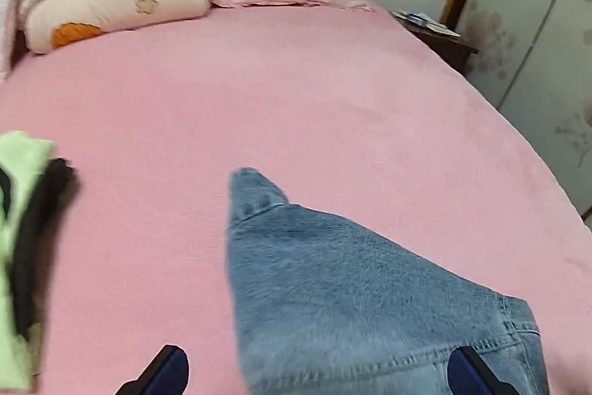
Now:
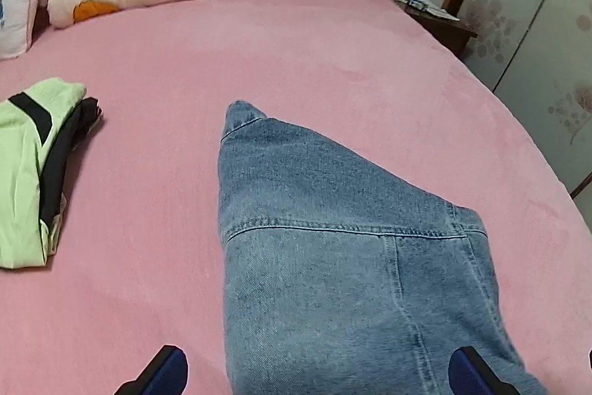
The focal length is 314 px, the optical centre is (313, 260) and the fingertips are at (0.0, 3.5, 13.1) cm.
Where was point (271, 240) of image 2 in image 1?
out of view
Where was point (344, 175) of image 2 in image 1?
[389, 282]
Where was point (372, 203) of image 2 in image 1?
[422, 313]
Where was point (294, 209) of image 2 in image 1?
[338, 347]
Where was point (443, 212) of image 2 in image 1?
[494, 308]
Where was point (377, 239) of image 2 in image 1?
[434, 369]
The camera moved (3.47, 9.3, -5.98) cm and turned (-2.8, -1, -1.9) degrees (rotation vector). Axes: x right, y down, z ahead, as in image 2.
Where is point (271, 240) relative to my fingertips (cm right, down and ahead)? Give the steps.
In image 1: out of view, so can't triangulate
Depth by eye ≈ 24.0 cm
Right of the camera = (x − centre x) × depth / focal length = (271 − 313) × 24.0 / 314 = -3.2 cm
Down from the camera = (y − centre y) × depth / focal length = (240 − 260) × 24.0 / 314 = -1.5 cm
Offset = (right, down, depth) − fingertips = (-3.2, -1.5, 24.0) − (0.0, 3.5, 13.1) = (-3.2, -5.0, 10.9) cm
Would closing now pinch that exact spot? no
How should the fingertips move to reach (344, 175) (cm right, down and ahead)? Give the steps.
In image 1: (389, 282)
Lens distortion: small
Without the rotation = (389, 282) rotated by (2.8, 1, 1.9) degrees = (394, 269)
Disparity in y = 269 − 175 = 94 px
Pixels from centre = 269 − 260 = 9 px
Depth = (focal length × move down − pixels from centre × move ahead) / disparity = (314 × 9.3 − 9 × (-5.98)) / 94 = (2920.2 − (-53.82)) / 94 = 2974.02 / 94 = 31.6 cm
Right of the camera ≈ 3.1 cm
Down from the camera ≈ -8.8 cm
Offset = (right, down, depth) − fingertips = (3.1, -8.8, 31.6) − (0.0, 3.5, 13.1) = (3.1, -12.3, 18.5) cm
Would closing now pinch that exact spot? no
